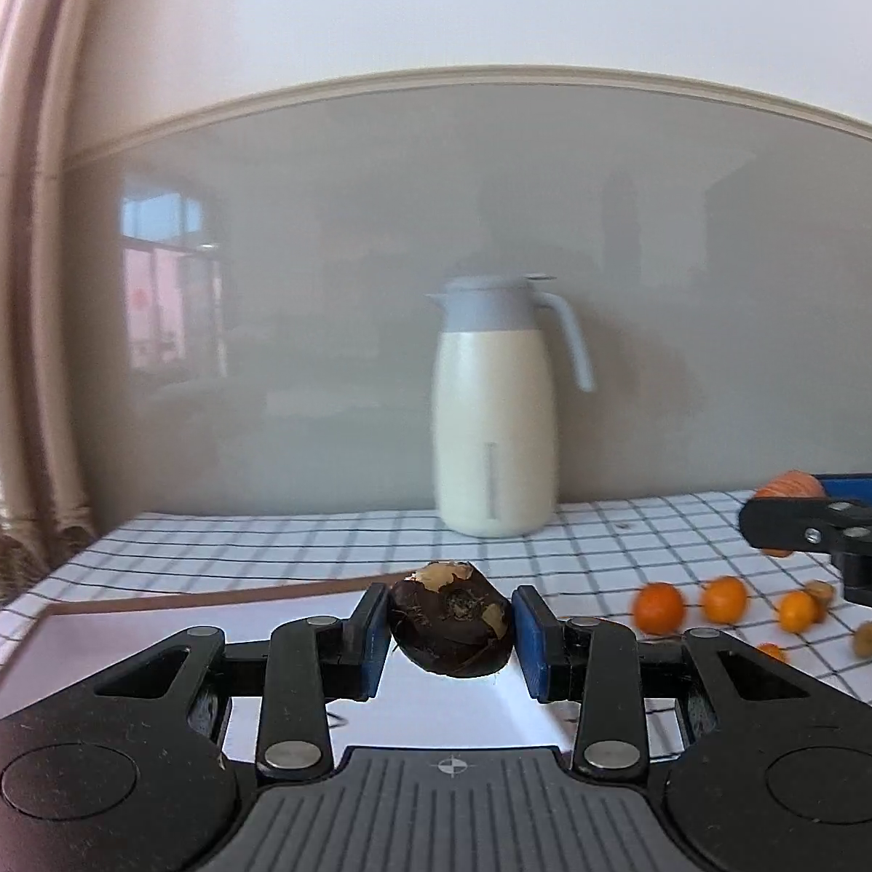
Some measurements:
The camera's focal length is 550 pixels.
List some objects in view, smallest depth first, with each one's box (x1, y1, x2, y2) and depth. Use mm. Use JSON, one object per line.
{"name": "orange fruit", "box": [754, 470, 825, 558], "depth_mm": 185}
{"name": "orange fruit", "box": [777, 590, 818, 634], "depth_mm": 342}
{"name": "orange fruit", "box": [632, 583, 686, 635], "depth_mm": 369}
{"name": "orange fruit", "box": [701, 576, 748, 625], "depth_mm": 371}
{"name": "cream thermos jug", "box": [431, 276, 595, 538], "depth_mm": 552}

